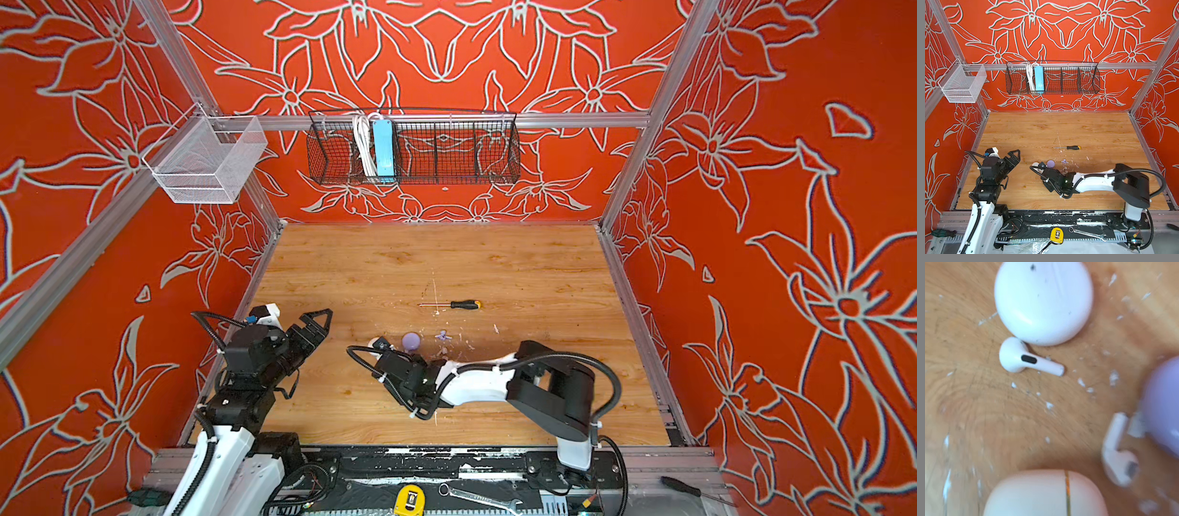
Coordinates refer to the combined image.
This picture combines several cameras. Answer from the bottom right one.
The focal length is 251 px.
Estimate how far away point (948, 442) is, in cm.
11.9
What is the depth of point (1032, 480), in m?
0.088
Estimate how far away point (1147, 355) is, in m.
0.140
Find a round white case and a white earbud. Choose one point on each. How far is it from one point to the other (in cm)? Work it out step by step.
Round white case: pixel (1044, 295), depth ≈ 11.9 cm
White earbud: pixel (1027, 360), depth ≈ 11.8 cm
Difference across the image ≈ 3.0 cm
Depth difference = 11.9 − 11.8 = 0.1 cm
Straight-line distance = √(difference across the image² + depth difference²) = √(3.0² + 0.1²) = 3.0 cm
